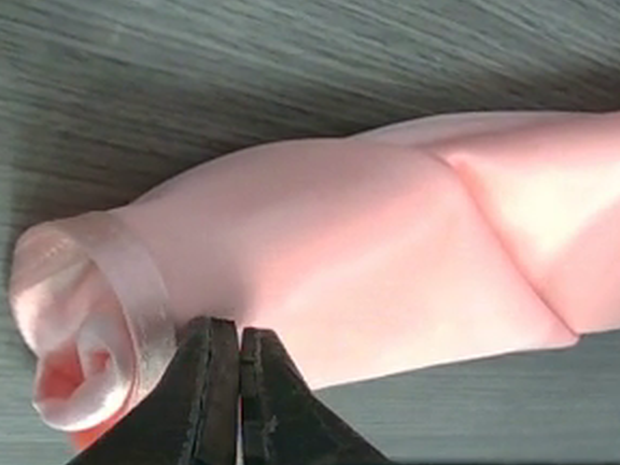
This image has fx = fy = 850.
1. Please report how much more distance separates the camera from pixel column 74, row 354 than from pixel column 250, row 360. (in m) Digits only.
0.040
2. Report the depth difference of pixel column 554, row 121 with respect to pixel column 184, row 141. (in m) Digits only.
0.036
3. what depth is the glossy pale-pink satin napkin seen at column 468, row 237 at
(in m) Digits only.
0.193
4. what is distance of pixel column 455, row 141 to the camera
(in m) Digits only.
0.195
